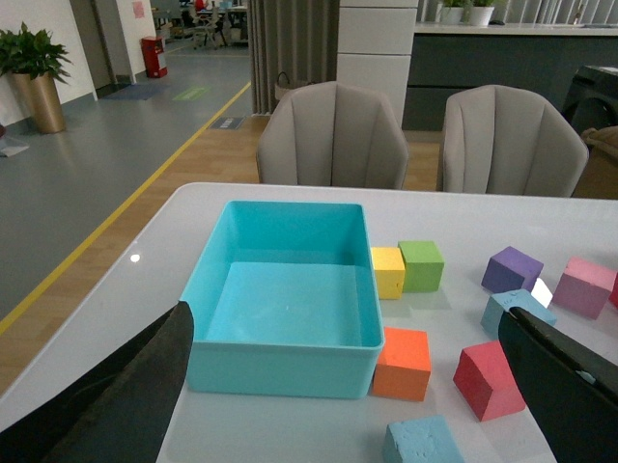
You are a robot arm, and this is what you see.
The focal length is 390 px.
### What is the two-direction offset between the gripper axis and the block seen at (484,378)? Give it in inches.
right by 7.1in, down by 10.6in

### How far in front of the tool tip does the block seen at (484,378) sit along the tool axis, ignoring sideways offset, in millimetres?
202mm

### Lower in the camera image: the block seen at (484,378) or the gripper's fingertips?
the block seen at (484,378)

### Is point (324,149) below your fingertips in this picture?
no

